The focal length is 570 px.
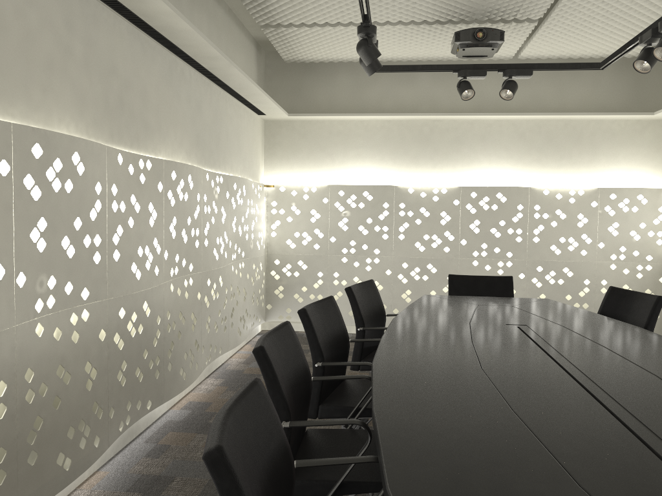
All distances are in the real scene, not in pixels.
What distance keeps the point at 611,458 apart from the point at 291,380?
99 cm

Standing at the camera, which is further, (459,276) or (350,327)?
(350,327)

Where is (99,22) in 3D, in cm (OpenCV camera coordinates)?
(-99, -96, 244)

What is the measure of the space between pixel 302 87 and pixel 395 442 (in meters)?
4.64

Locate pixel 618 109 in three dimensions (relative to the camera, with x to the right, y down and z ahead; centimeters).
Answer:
(256, -123, 510)

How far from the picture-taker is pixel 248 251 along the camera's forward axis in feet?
15.7

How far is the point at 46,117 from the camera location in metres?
2.10

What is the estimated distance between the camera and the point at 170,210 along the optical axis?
10.2 feet

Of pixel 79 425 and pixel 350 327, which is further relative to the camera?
pixel 350 327

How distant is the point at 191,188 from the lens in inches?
133

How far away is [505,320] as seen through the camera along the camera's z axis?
2677mm

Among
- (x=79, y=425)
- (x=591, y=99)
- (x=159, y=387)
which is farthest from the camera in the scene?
(x=591, y=99)

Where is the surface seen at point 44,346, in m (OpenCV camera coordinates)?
(-1.02, 0.35, 2.03)

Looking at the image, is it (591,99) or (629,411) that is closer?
(629,411)

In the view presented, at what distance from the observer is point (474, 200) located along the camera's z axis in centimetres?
514

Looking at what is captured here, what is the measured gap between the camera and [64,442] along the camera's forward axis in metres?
2.13

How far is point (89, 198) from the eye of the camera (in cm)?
228

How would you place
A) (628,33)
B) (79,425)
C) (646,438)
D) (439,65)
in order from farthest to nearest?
(628,33)
(439,65)
(79,425)
(646,438)

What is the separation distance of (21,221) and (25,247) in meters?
0.09

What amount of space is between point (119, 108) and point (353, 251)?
3123 millimetres

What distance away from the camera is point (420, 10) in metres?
3.79

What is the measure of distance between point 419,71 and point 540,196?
2017mm

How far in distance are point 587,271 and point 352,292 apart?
117 inches
